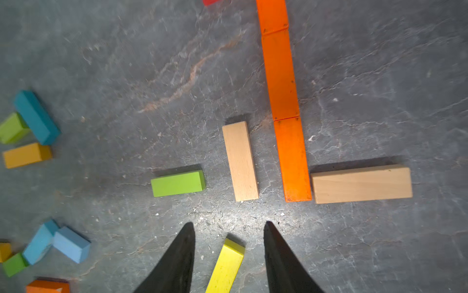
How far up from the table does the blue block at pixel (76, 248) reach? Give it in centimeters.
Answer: 1.6 cm
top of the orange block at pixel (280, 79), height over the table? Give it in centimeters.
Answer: 1.5 cm
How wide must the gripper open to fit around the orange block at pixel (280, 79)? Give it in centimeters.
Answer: 3.0 cm
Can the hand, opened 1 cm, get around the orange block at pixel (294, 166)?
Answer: nope
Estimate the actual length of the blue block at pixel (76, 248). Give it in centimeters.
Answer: 6.4 cm
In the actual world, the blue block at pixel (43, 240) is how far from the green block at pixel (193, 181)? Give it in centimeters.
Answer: 31.4 cm
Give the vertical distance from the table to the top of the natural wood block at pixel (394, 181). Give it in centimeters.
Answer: 1.6 cm
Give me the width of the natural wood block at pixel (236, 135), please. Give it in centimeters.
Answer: 3.0 cm
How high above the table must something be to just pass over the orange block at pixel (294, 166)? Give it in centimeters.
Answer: 1.6 cm
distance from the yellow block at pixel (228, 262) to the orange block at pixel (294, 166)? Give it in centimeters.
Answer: 14.7 cm
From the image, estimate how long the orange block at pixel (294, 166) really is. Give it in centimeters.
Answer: 9.0 cm
